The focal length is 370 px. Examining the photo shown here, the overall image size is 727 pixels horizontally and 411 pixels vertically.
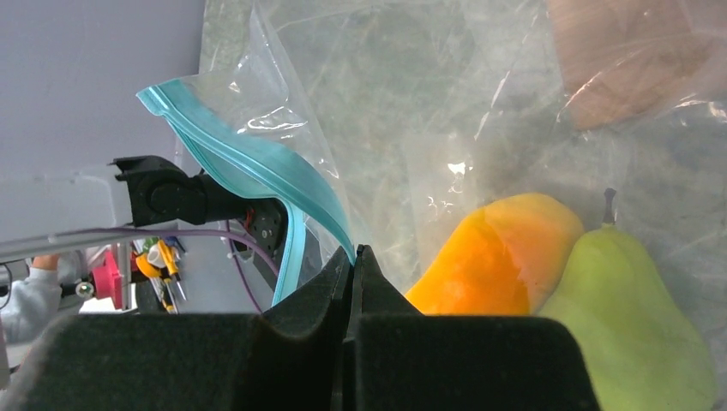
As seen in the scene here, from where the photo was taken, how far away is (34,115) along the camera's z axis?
55.9 cm

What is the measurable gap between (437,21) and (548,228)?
6.41 inches

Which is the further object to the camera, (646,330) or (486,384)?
(646,330)

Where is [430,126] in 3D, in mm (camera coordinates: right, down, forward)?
(45, -58, 279)

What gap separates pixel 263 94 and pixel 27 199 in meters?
0.256

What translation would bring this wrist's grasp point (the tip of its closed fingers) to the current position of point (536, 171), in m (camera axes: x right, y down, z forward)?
(0.107, -0.038, 0.076)

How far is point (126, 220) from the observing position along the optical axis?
0.384 metres

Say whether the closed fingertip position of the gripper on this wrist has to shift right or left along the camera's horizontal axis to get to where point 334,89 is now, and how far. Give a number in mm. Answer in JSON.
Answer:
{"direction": "left", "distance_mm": 28}

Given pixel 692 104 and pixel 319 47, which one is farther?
pixel 319 47

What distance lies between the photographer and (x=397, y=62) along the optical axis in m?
0.295

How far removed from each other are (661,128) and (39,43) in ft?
2.358

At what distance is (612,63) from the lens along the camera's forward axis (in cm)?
18.0

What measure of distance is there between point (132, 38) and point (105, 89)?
95 millimetres

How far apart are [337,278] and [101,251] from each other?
1535 mm

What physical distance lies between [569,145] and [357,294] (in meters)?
0.175

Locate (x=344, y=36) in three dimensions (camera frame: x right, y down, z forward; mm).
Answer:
(-24, -152, 336)

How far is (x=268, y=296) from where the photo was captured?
502mm

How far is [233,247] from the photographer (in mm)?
566

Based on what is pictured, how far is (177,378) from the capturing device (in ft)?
0.097

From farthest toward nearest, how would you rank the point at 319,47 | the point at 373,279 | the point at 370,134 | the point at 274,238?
the point at 274,238 > the point at 319,47 > the point at 370,134 > the point at 373,279

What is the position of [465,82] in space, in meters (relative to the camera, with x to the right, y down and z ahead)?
(0.065, -0.083, 0.253)

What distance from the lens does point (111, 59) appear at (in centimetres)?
57.7

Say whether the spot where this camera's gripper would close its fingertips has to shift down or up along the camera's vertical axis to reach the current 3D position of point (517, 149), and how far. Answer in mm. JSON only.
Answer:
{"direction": "up", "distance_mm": 53}

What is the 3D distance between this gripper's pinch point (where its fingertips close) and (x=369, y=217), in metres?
0.191

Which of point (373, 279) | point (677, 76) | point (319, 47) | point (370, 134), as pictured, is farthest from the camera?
point (319, 47)

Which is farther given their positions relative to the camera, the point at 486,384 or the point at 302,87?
the point at 302,87

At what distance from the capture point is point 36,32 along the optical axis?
50.8 centimetres
